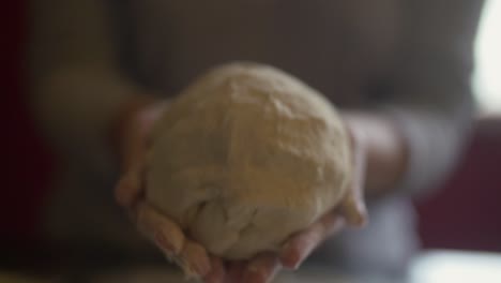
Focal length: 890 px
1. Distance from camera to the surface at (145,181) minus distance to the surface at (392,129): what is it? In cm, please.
-22.8 centimetres
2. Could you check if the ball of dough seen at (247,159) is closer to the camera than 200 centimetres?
yes
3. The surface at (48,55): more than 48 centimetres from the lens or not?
yes
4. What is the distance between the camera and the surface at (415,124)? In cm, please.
100.9 centimetres
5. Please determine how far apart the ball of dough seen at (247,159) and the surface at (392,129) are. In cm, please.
32.6 centimetres
